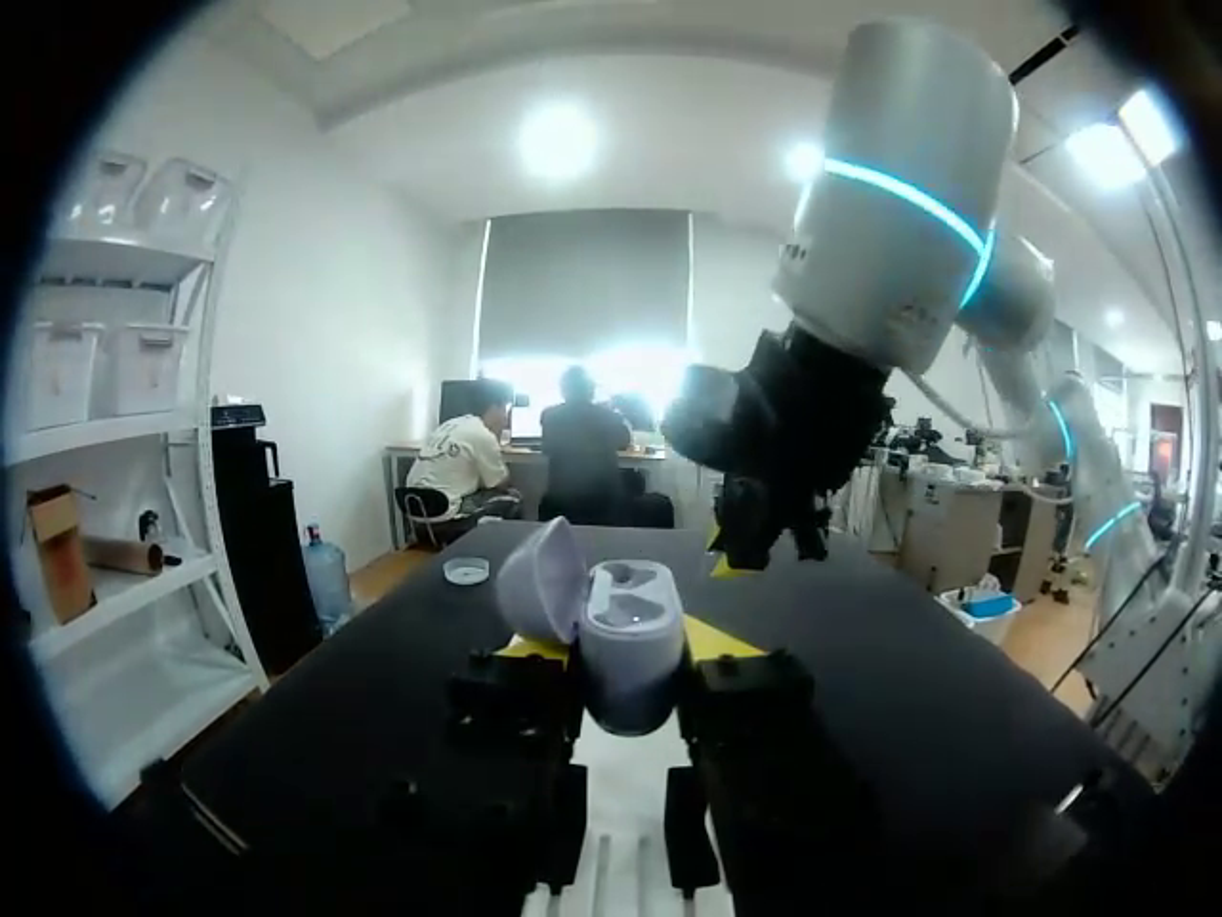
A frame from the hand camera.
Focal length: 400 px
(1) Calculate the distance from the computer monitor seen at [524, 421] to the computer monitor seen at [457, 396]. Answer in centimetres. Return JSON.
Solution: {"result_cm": 50.9}
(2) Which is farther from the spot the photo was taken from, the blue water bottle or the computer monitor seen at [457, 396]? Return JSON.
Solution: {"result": "computer monitor"}
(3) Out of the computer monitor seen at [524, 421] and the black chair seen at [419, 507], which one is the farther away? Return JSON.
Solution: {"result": "computer monitor"}
